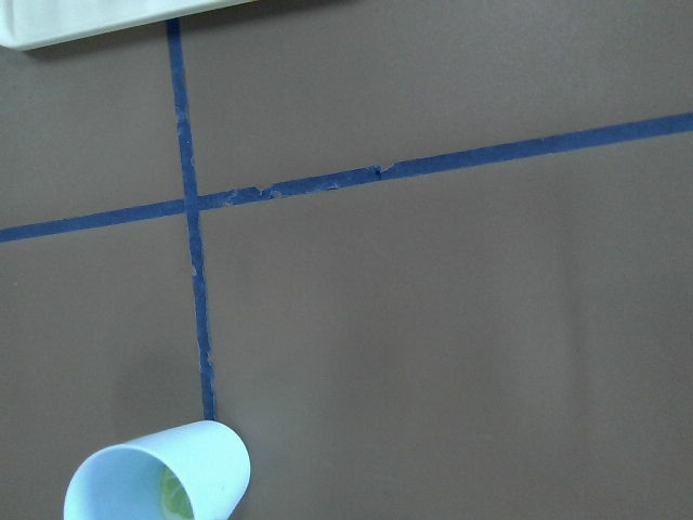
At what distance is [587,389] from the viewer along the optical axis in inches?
10.77

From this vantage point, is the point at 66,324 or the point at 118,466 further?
the point at 66,324

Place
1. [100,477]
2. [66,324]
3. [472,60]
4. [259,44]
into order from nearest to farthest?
[100,477] < [472,60] < [259,44] < [66,324]

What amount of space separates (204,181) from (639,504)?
31.8 centimetres

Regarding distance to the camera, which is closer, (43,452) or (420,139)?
(420,139)

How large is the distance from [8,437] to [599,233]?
16.65 inches

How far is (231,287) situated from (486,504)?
0.201 m

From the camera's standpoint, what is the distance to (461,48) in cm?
29.6

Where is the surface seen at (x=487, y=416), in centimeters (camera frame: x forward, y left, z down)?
(28.5, -8.0, 9.0)

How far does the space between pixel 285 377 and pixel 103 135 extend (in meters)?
0.213

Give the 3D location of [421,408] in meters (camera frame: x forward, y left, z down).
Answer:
(0.294, -0.043, 0.089)

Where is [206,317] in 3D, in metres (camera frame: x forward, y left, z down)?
(0.330, 0.093, 0.039)

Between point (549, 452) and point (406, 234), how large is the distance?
0.477ft

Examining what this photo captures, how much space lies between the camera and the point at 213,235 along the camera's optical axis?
13.02 inches

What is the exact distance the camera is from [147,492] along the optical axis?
0.301 m

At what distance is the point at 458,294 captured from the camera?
0.292 meters

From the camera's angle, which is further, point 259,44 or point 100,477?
point 259,44

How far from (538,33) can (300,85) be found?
14.5 centimetres

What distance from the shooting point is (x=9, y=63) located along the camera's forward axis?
0.376 metres

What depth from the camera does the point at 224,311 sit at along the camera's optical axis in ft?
1.073

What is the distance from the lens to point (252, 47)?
32.9 cm

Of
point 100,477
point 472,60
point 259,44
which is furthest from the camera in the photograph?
point 259,44

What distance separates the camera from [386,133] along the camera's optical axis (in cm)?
30.5
